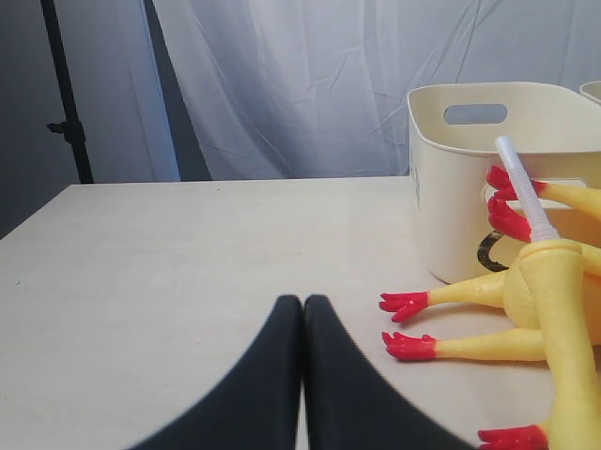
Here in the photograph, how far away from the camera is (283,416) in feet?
0.219

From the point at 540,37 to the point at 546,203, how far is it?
0.459 metres

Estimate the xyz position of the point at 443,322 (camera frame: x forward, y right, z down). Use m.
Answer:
(0.400, 0.125, 0.103)

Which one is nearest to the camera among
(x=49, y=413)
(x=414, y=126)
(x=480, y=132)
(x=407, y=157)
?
(x=49, y=413)

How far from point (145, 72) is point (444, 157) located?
762 millimetres

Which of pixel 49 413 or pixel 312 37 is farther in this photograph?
pixel 312 37

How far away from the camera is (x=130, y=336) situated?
0.408 meters

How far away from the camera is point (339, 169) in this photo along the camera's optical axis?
0.862 m

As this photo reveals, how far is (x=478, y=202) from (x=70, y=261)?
0.431 meters

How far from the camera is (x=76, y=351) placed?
396 millimetres

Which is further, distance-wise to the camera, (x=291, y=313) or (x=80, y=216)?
(x=80, y=216)

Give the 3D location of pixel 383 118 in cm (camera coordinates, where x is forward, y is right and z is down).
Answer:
(79.2, 14.5, -14.6)

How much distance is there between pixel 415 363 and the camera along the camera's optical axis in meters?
0.364

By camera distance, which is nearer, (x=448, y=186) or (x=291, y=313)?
(x=291, y=313)

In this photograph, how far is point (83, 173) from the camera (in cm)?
80.9

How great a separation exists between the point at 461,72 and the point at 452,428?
1.900 ft

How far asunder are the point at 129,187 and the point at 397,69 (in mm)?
459

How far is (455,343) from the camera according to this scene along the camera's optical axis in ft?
1.185

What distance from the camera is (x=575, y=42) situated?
2.307ft

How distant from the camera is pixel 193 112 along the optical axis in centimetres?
92.7

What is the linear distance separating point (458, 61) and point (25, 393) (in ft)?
2.293

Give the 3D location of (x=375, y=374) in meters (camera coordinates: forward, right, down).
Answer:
(0.081, 0.013, 0.030)

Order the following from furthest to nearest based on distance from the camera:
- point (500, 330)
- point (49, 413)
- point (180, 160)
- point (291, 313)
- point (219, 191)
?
point (180, 160)
point (219, 191)
point (500, 330)
point (49, 413)
point (291, 313)
